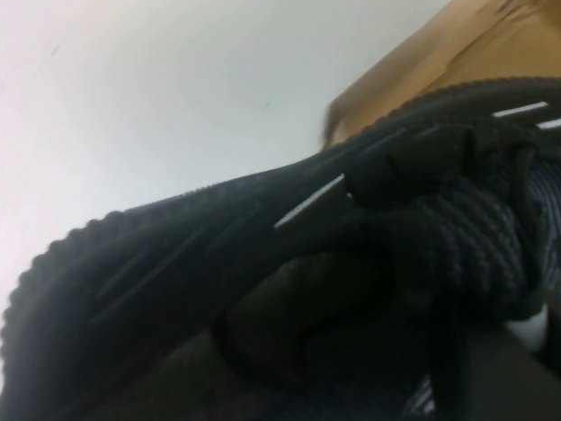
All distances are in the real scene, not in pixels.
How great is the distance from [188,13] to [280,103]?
0.107 m

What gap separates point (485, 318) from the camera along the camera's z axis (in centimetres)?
9.5

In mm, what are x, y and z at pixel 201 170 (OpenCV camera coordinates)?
(-60, -31, 412)

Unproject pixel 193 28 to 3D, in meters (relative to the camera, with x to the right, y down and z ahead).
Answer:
(-0.070, -0.146, 0.437)

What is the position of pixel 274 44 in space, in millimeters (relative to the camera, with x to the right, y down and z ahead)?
(-5, -132, 434)

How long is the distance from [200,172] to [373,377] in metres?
0.297

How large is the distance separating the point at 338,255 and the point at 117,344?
2.61 inches

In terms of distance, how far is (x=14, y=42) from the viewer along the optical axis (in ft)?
1.432

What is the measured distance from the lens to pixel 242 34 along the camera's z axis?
0.436 meters

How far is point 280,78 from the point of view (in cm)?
42.8

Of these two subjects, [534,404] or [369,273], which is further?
[369,273]

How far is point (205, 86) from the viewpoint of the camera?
427 millimetres

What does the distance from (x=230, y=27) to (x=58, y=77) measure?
142 millimetres

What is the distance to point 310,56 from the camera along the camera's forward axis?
1.416ft

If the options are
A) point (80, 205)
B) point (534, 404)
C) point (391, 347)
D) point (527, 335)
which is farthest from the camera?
point (80, 205)

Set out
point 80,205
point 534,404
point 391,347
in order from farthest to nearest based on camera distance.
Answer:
point 80,205
point 391,347
point 534,404

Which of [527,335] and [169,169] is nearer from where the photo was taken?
[527,335]

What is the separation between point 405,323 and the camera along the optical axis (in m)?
0.136

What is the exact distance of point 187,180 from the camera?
411 millimetres

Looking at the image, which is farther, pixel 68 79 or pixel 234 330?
pixel 68 79

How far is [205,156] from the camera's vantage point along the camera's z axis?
0.415m

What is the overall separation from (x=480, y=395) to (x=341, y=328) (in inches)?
2.91

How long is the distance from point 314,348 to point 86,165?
1.045 feet
